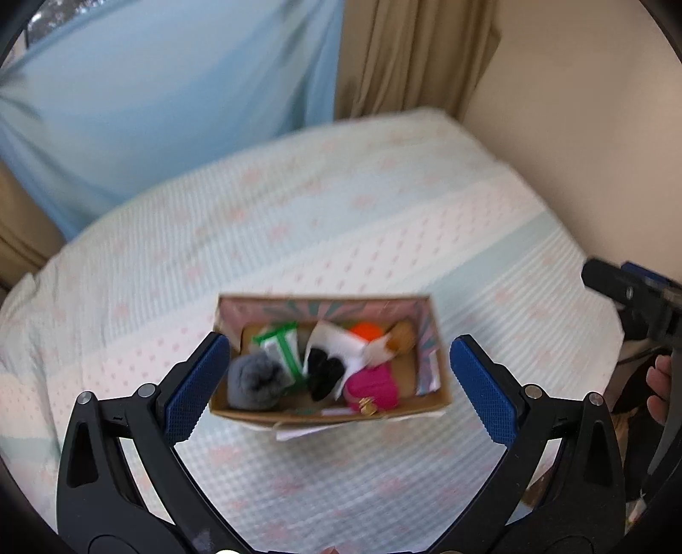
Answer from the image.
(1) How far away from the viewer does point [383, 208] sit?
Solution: 22.9 in
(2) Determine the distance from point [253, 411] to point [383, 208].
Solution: 18.9 in
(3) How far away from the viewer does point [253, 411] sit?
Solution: 12.2 in
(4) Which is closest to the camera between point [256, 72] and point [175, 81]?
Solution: point [175, 81]
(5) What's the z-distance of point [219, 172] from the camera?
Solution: 22.5 in
